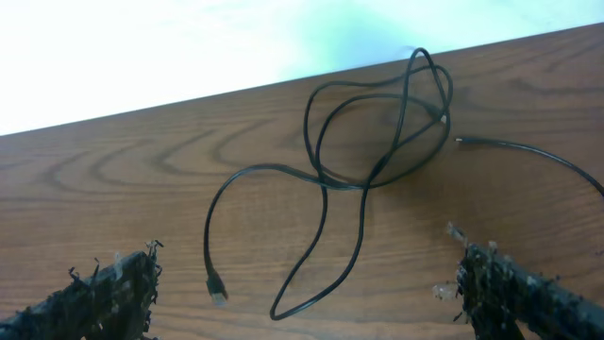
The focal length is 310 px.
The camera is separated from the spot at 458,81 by 40.5 cm.
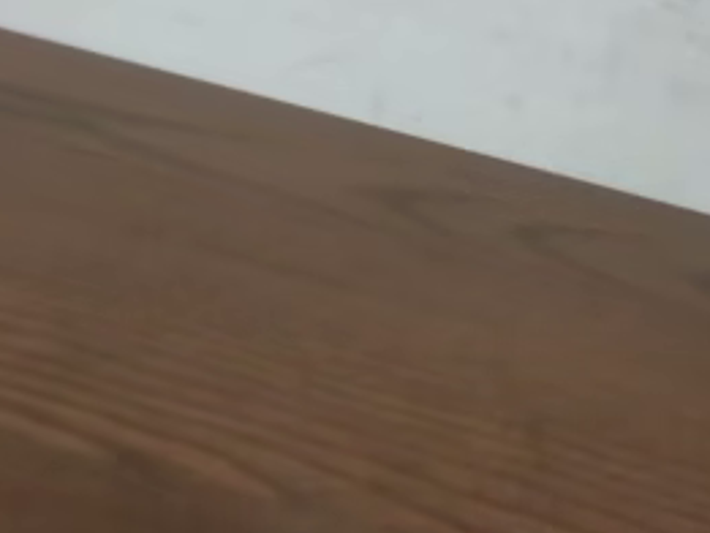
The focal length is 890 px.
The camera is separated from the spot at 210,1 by 60.2 cm.
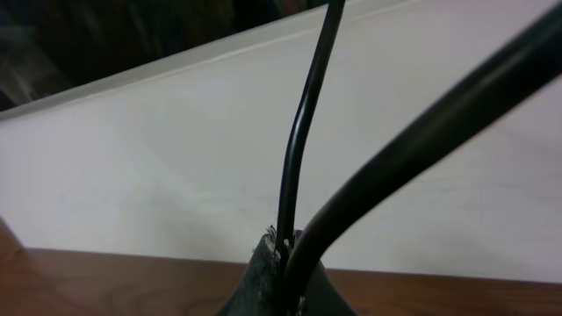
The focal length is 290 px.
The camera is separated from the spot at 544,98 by 27.2 cm.
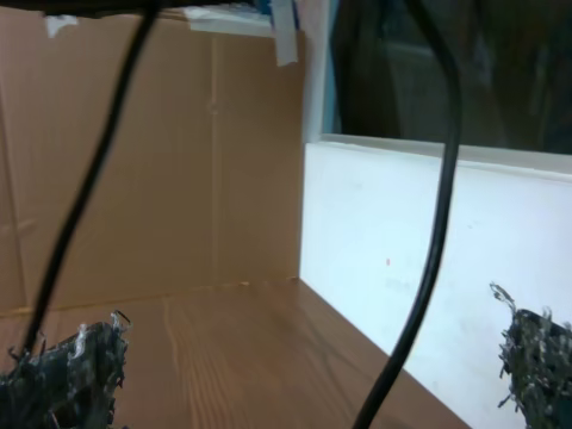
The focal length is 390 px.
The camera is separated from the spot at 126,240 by 84.7 cm.
